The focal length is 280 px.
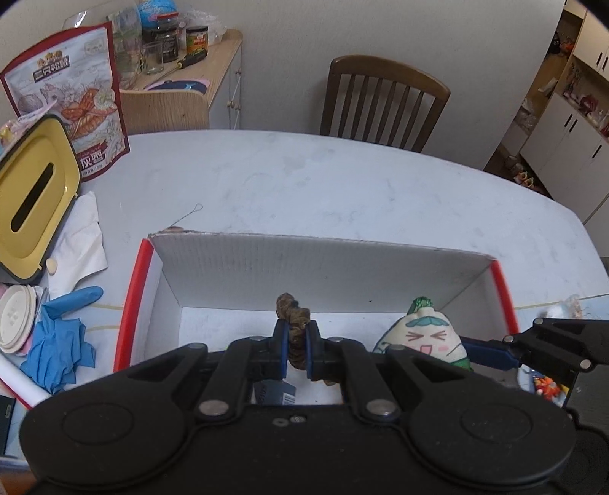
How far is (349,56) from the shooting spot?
0.724 metres

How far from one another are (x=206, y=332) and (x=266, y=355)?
0.525 feet

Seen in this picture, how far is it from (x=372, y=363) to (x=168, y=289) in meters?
0.186

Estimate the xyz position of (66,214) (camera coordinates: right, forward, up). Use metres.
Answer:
(-0.312, 0.284, 0.062)

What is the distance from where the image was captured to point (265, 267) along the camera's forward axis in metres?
0.207

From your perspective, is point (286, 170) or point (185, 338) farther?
point (286, 170)

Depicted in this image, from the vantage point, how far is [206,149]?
1.277ft

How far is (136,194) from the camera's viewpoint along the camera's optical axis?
327mm

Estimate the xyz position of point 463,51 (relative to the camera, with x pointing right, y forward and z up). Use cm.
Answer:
(64.0, 74.2, 81.3)

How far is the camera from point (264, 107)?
986 millimetres

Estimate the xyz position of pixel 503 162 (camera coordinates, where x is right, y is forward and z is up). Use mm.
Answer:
(1955, 2074, 939)

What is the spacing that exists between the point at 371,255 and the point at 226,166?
0.264m

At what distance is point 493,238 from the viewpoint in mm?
376

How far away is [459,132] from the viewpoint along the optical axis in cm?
107.2

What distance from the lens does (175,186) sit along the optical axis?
0.342 m

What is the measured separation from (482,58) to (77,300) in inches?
54.96

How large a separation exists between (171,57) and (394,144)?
867 mm

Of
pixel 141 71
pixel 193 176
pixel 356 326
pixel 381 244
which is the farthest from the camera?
pixel 141 71

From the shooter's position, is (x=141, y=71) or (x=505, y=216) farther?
(x=141, y=71)

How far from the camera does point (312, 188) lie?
0.369 metres

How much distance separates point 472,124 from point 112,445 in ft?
4.784

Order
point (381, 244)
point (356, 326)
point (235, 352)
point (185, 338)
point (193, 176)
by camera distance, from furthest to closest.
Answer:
point (193, 176) → point (356, 326) → point (185, 338) → point (381, 244) → point (235, 352)

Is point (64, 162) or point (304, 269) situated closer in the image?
point (304, 269)
